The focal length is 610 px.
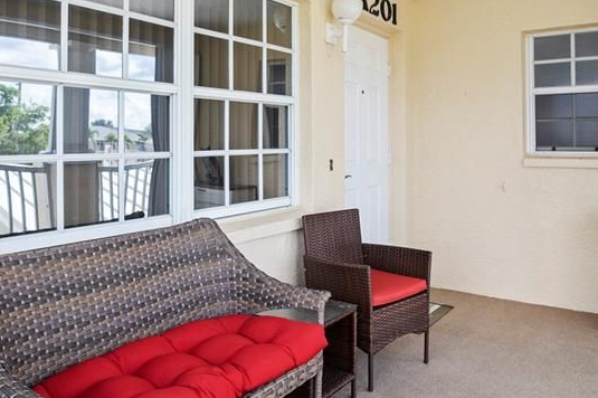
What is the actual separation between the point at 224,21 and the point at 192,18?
32 centimetres

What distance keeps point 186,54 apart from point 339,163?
1.62 m

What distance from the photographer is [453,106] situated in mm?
5505

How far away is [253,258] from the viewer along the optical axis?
3.54 meters

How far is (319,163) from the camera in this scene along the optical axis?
4.20 m

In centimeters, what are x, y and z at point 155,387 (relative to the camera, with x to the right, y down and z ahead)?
(-49, 65, 205)

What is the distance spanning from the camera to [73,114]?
2.65m

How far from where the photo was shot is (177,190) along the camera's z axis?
3171 mm

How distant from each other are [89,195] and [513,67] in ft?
12.6

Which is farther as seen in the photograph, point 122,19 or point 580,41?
point 580,41

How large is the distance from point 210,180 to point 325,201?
3.58 ft

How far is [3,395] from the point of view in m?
1.61

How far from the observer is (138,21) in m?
2.93

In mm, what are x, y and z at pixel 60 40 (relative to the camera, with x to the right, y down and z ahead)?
(-996, -658, 2569)

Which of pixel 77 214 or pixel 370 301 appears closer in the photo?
pixel 77 214

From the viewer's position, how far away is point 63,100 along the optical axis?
2603mm

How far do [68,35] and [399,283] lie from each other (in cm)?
222

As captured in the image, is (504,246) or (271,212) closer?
(271,212)

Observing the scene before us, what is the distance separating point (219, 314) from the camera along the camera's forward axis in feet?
9.26

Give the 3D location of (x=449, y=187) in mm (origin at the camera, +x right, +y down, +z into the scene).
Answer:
(1369, -100, 5559)

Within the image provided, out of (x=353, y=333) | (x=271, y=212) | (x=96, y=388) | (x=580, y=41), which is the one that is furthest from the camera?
(x=580, y=41)

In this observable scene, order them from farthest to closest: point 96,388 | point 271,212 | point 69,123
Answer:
point 271,212 → point 69,123 → point 96,388

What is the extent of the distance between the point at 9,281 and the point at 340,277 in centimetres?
184
